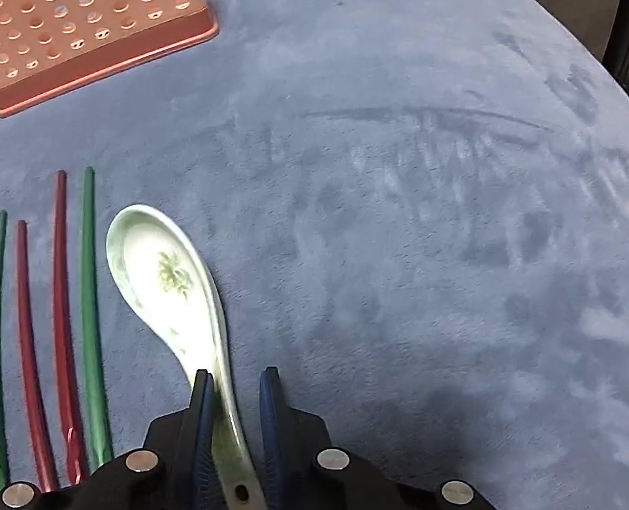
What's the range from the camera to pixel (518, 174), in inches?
Close to 7in.

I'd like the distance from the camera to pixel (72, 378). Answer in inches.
Roughly 5in.

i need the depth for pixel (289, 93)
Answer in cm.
21cm, roughly.

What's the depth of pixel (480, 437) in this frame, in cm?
I'd say 11cm.

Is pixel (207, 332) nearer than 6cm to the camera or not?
no

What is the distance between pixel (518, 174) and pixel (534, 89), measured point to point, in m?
roughly 0.09m

